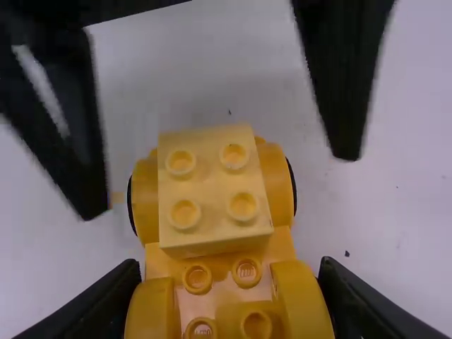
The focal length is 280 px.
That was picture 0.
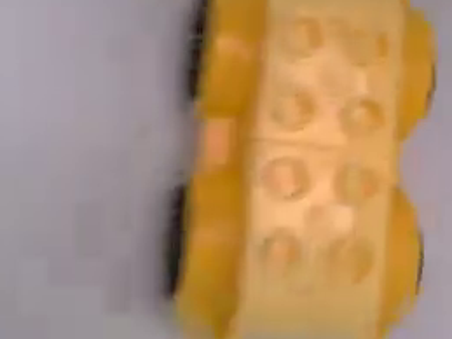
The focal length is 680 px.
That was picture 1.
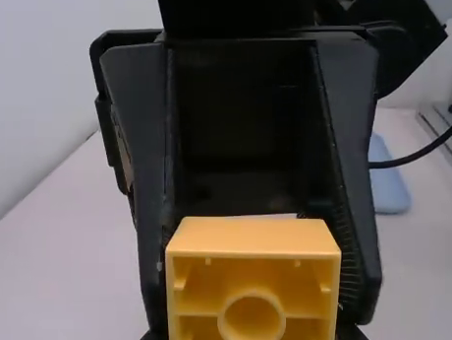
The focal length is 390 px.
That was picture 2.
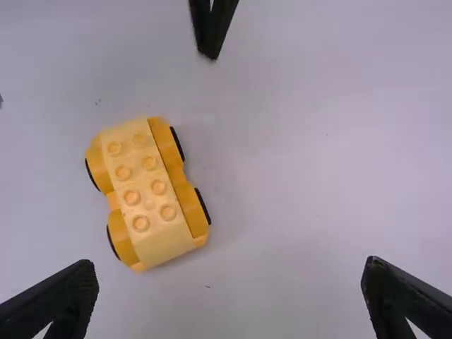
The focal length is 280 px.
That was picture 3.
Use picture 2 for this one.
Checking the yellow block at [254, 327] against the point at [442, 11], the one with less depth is the yellow block at [254, 327].
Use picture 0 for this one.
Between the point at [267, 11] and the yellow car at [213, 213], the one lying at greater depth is the point at [267, 11].
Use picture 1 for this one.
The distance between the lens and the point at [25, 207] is 17.6 centimetres.
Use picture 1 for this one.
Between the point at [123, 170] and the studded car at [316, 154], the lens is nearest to the studded car at [316, 154].
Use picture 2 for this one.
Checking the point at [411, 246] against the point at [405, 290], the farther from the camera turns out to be the point at [411, 246].
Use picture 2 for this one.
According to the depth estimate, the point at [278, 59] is 12.8 centimetres from the camera.
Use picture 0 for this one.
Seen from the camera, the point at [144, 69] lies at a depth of 17.1 centimetres.
